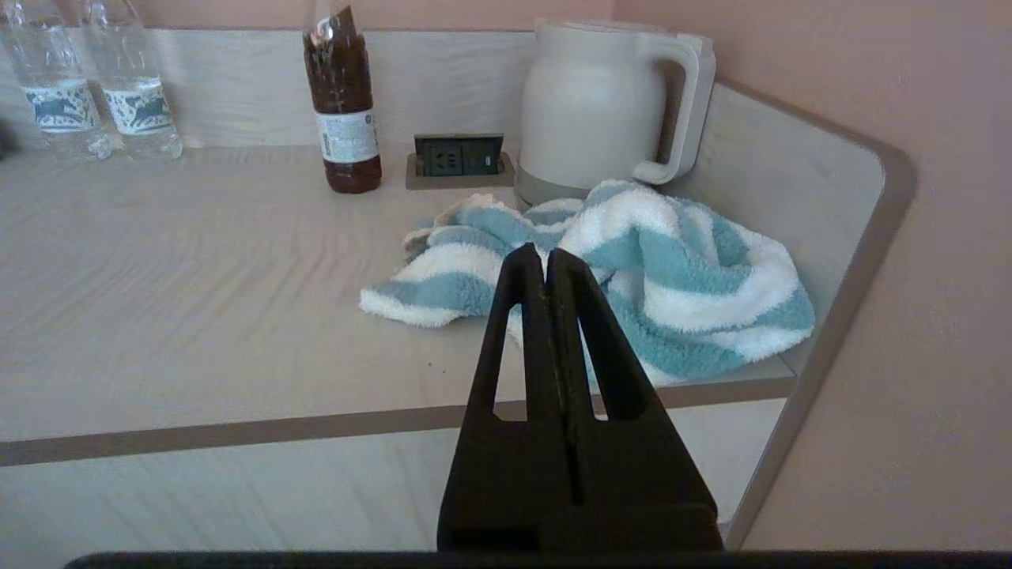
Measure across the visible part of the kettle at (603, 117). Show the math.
Actual span: about 17.2 cm
Opposite edges: (522, 111), (702, 125)
Span in the image = sqrt((702 - 522)^2 + (125 - 111)^2) = 181 px
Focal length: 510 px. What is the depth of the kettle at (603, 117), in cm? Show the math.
Distance from the camera = focal length * actual span / span in the image = 510 * 17.2 / 181 = 48.5 cm
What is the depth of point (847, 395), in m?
0.333
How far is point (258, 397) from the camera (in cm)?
32.0
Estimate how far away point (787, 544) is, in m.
0.402
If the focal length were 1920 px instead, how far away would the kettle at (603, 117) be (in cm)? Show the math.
Distance from the camera = focal length * actual span / span in the image = 1920 * 17.2 / 181 = 182.5 cm
